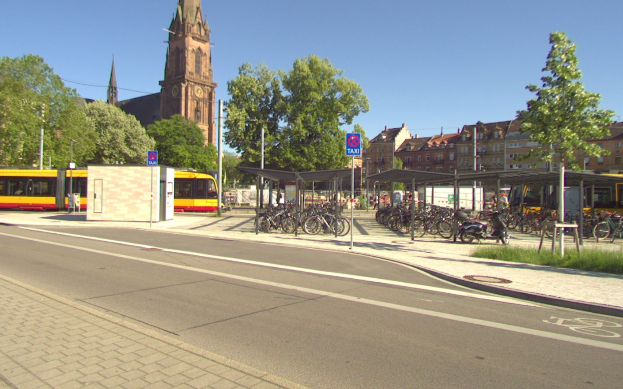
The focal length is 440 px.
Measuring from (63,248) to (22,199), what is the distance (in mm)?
26766

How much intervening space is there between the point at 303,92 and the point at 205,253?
174ft

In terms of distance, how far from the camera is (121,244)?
12966 millimetres

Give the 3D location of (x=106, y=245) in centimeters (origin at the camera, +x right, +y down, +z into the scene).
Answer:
(-617, 151, 1277)

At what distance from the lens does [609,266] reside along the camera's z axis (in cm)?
1050

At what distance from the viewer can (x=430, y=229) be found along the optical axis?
17675 millimetres

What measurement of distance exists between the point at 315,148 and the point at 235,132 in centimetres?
1269

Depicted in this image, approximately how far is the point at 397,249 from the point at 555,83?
19.9 ft

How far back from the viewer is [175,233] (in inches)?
644

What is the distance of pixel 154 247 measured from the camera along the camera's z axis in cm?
1262

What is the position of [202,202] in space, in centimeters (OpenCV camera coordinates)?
(-830, 59, 3288)

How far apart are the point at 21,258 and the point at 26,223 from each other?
44.5ft

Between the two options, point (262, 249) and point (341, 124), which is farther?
point (341, 124)

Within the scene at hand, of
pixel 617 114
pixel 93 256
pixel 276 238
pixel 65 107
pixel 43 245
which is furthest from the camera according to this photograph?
pixel 65 107

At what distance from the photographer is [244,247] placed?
1260 centimetres

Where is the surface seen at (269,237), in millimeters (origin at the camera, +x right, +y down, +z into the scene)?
(-1611, 1548, 16432)

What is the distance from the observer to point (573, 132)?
1115 cm

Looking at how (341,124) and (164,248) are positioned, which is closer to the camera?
(164,248)

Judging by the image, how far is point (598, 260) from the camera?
10.9 metres

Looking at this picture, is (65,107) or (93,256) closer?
(93,256)

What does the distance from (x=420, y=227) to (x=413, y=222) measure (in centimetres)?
100

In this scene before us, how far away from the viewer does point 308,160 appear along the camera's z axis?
57576 mm

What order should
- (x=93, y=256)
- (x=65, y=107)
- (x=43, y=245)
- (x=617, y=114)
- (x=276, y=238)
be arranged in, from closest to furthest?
(x=93, y=256) → (x=617, y=114) → (x=43, y=245) → (x=276, y=238) → (x=65, y=107)
